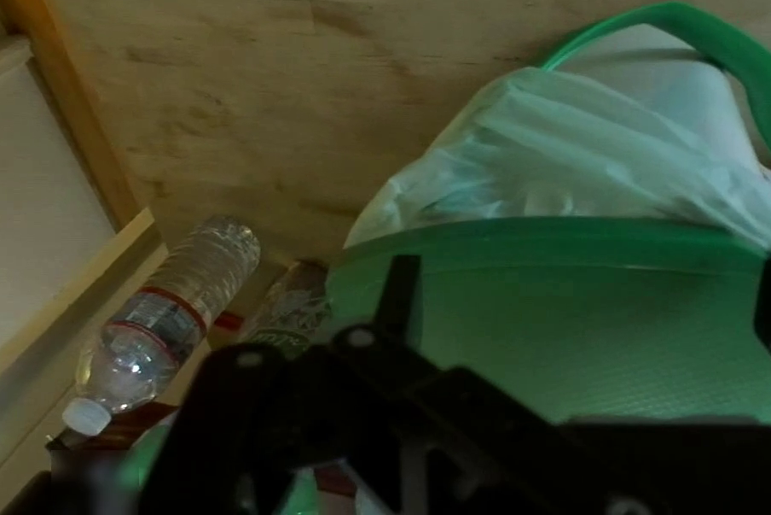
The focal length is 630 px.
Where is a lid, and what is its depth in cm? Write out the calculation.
Position in the image: (86, 415)
Endpoints: (67, 405), (104, 427)
Size in the image = sqrt((104 - 67)^2 + (427 - 405)^2) = 43 px
Physical size: about 2.8 cm
Distance from the camera = focal length * physical size / size in the image = 630 * 2.8 / 43 = 41.0 cm
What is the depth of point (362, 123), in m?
0.463
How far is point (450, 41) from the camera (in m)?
0.406
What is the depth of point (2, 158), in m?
1.684
